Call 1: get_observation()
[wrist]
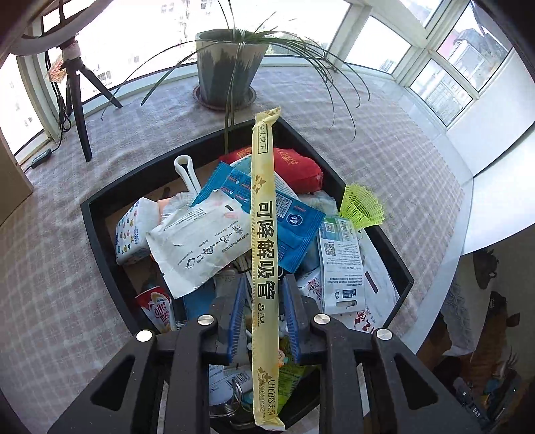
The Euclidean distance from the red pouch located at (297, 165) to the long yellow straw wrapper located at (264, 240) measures 6.1 inches.
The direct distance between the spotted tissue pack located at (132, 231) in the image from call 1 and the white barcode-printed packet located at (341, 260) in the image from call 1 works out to 8.4 inches.
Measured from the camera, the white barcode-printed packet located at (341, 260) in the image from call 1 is 7.7 inches away.
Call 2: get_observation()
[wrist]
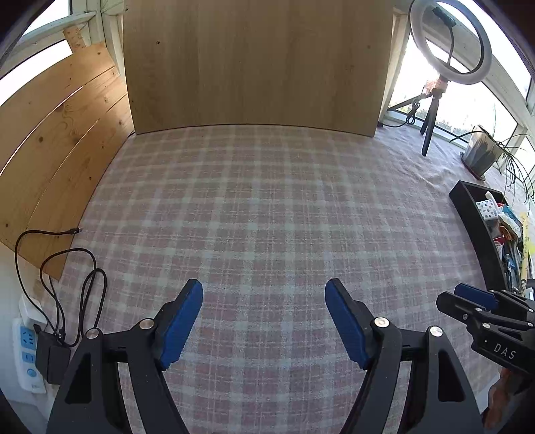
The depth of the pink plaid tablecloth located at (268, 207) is 10.6 inches.
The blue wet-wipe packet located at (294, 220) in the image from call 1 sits 7.8 inches from the camera.
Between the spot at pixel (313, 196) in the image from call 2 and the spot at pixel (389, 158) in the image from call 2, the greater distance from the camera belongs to the spot at pixel (389, 158) in the image from call 2.
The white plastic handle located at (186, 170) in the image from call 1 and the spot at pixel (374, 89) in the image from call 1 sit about 33.4 inches from each other.
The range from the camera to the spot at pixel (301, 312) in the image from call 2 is 7.8 inches.
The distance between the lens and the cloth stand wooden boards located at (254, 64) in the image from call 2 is 11.5 inches.
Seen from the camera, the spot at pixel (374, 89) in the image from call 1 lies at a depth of 24.6 inches.
